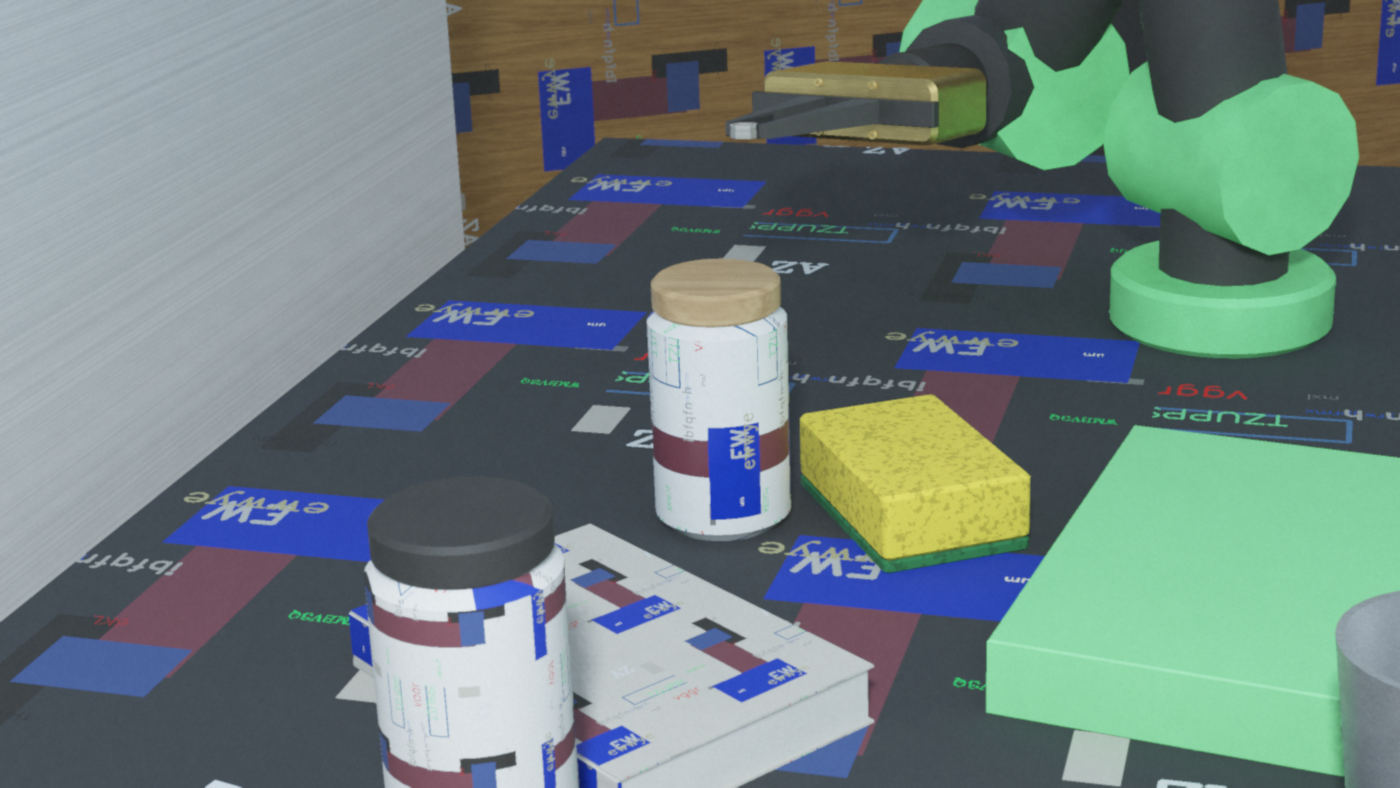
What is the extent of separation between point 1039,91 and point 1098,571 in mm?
444

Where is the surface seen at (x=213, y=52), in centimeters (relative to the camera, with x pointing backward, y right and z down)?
(-140.7, -31.0, -21.7)

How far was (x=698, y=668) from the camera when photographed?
0.867 meters

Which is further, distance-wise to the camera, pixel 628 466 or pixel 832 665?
pixel 628 466

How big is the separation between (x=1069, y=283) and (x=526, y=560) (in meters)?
0.744

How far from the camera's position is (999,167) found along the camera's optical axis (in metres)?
1.631

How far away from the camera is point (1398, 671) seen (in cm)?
75.1

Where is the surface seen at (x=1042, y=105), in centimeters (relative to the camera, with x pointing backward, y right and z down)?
(-128.9, 20.0, -16.8)

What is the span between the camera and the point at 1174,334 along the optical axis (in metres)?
1.244

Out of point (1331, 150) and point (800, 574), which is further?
point (1331, 150)

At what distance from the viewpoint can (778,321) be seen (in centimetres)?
101.4

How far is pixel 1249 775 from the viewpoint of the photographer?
0.827 m

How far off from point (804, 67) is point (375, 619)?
0.600 metres

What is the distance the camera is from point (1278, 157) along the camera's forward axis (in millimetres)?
1208

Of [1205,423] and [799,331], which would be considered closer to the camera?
[1205,423]

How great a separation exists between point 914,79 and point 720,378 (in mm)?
248

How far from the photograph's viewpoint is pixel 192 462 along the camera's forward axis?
1416mm
